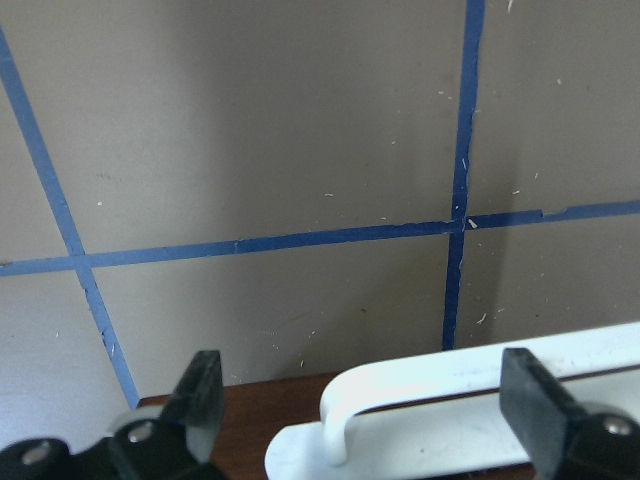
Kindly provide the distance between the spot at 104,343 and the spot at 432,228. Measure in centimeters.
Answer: 23.7 cm.
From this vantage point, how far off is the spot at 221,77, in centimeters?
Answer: 24.6 cm.
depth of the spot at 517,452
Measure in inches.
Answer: 7.5 in.
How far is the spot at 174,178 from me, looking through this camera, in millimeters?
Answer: 271 mm.
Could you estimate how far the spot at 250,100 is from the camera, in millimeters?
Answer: 252 mm.
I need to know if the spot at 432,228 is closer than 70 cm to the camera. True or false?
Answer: True.
